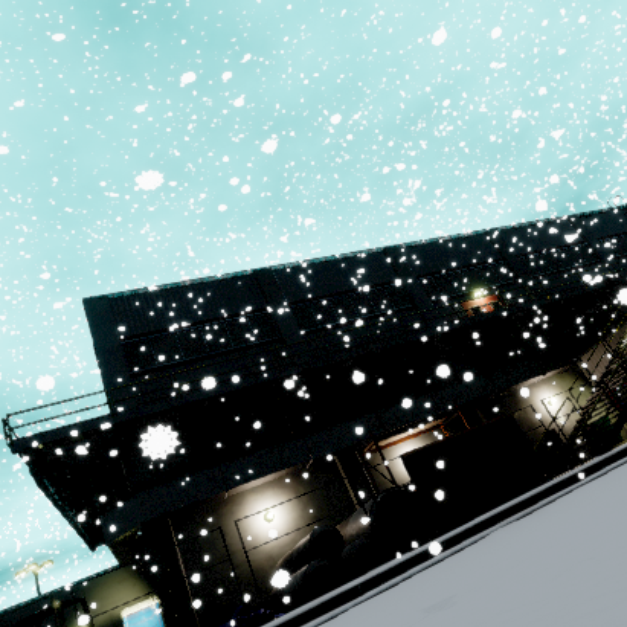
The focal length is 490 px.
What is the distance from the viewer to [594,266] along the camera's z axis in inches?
1291

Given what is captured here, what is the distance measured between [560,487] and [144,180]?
988cm

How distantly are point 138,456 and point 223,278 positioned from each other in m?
9.76

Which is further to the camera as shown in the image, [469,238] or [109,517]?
[469,238]

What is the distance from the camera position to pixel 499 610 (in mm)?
2446

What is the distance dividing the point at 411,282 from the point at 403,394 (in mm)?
7077

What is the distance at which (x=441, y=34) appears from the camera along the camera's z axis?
525 cm

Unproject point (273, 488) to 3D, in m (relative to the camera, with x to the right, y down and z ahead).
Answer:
(-1.59, 7.18, 19.48)

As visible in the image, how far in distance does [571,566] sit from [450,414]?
19.3 metres

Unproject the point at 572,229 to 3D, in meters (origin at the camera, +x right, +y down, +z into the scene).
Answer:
(18.62, -5.89, 34.62)

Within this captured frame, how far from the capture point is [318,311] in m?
25.3

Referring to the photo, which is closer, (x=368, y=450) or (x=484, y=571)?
(x=484, y=571)

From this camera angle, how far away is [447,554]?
7.88m

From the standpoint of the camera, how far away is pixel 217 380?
21.7 m

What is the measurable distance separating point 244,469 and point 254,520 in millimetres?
2170

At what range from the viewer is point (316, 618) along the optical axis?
7282mm

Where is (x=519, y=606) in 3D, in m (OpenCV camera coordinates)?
(1.07, 1.52, 2.40)

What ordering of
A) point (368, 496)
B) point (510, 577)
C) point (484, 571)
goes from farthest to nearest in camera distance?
point (368, 496) > point (484, 571) > point (510, 577)

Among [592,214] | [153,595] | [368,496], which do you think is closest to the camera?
[368,496]

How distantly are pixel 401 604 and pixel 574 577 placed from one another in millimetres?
2752

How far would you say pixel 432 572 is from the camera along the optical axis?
645 centimetres

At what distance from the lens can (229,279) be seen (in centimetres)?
2501

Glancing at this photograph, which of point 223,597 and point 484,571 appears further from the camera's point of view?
point 223,597
